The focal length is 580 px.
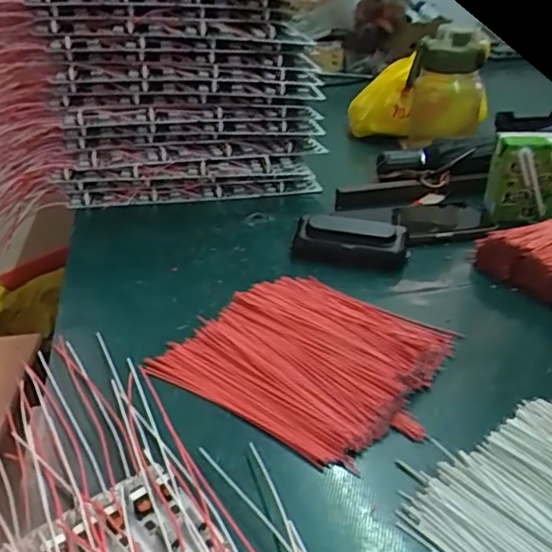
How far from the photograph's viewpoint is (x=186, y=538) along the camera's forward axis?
28.5 cm

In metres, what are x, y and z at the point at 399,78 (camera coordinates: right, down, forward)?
(0.170, -0.273, 0.804)

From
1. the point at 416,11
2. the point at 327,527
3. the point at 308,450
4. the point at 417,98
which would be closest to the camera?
the point at 327,527

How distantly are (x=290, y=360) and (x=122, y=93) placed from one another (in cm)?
39.9

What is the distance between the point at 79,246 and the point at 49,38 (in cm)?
21.8

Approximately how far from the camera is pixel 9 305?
4.666 ft

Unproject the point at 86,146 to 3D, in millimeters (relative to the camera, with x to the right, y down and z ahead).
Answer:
(-211, -143, 645)

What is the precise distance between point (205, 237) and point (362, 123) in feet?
1.198

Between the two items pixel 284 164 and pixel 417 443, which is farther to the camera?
pixel 284 164

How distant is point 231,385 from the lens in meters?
0.385

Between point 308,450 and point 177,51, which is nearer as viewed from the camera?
point 308,450

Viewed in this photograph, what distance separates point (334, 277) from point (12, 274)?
1.247 meters

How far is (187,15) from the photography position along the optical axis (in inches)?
24.60

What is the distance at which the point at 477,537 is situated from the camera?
0.288 meters

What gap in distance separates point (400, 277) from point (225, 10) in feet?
1.115

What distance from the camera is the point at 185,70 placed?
635 millimetres

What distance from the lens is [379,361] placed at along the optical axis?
387mm

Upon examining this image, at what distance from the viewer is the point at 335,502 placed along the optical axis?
1.010 ft

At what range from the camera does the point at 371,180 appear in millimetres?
680

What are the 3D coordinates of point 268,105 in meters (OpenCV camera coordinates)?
(-0.009, -0.193, 0.659)

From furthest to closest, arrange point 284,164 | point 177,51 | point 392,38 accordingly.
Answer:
point 392,38
point 284,164
point 177,51

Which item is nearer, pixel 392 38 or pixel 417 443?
pixel 417 443

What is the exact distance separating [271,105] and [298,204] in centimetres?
12.2
